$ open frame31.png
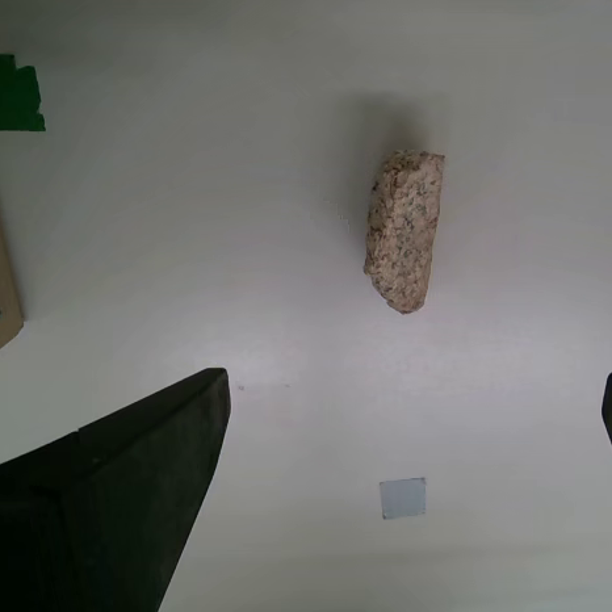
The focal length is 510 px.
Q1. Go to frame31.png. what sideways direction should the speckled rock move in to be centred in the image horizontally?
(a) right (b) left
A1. (b) left

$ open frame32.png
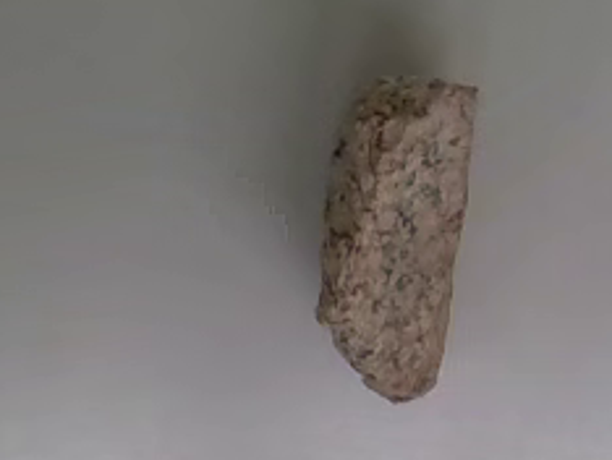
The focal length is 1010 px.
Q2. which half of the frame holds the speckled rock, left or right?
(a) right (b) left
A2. (a) right

